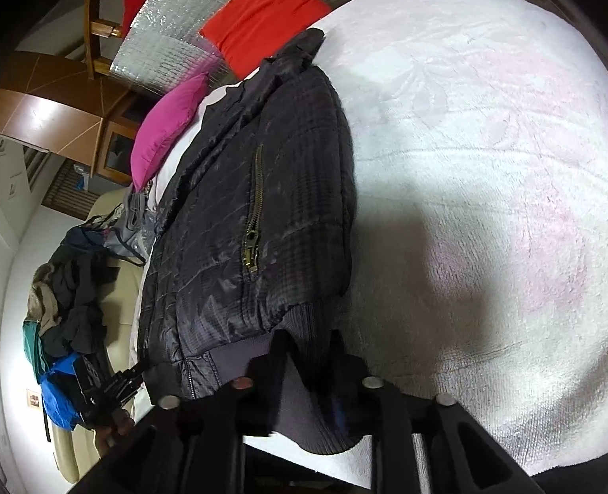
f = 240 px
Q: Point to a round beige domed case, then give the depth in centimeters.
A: There isn't a round beige domed case in this view.
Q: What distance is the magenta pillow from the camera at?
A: 57.5 cm
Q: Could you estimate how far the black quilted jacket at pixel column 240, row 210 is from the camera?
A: 19.8 cm
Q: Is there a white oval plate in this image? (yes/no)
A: no
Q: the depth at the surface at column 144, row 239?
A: 75.4 cm
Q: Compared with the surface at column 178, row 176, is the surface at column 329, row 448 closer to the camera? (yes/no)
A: yes
